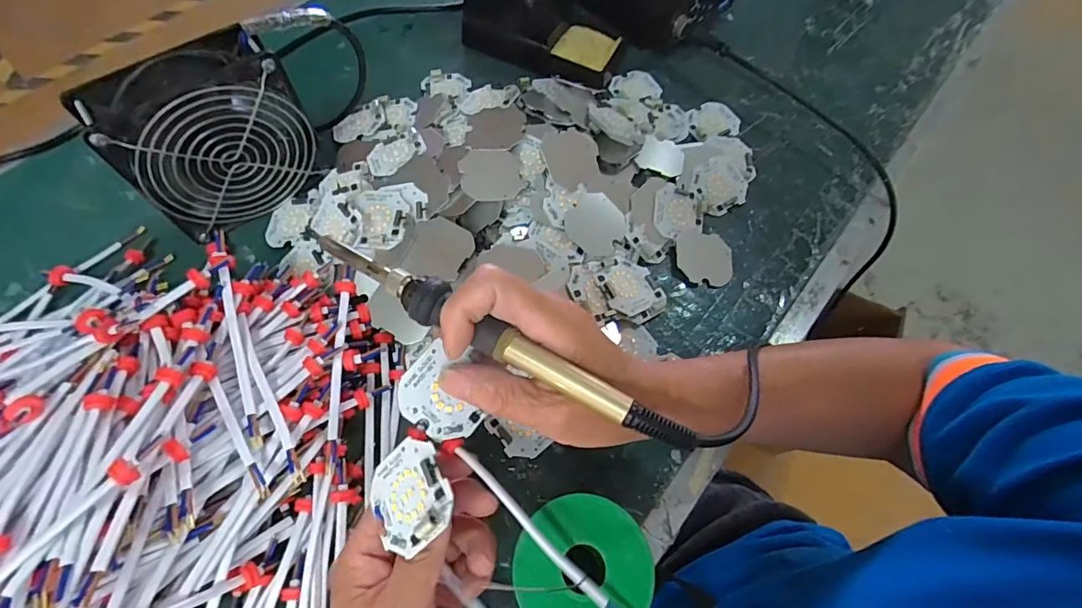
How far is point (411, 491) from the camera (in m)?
0.218
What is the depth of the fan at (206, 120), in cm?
34.9
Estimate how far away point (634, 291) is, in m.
0.367
